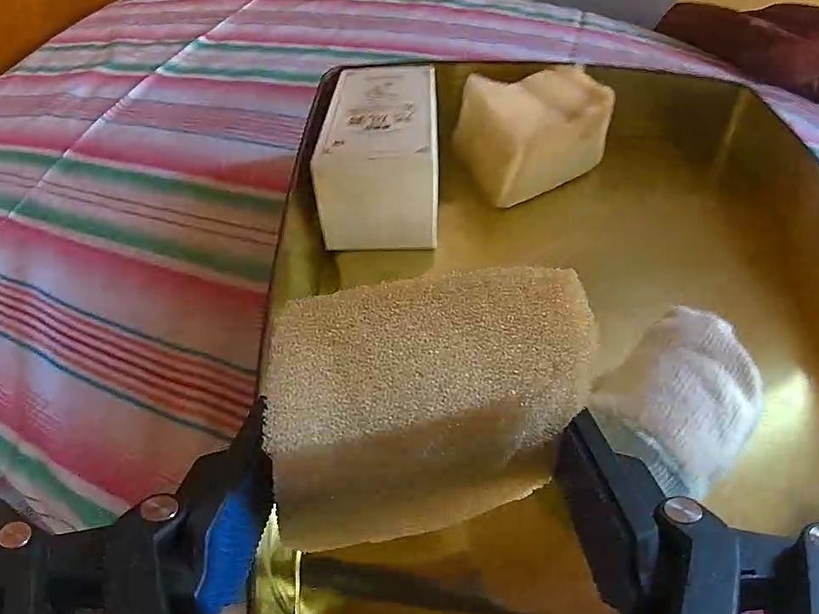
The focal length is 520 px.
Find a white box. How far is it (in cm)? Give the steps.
Location: (374, 166)
Endpoints: (311, 159), (437, 156)
Apparent size = sqrt((437 - 311)^2 + (159 - 156)^2) = 126 px
Physical size ≈ 5.1 cm
Depth = focal length * physical size / apparent size = 520 * 5.1 / 126 = 21.0 cm
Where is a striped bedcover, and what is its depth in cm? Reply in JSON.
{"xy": [67, 257], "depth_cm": 23.8}
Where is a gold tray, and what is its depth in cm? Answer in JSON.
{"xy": [708, 207], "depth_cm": 26.9}
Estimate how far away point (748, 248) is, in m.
0.248
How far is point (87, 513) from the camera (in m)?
0.156
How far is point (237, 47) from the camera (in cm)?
39.9
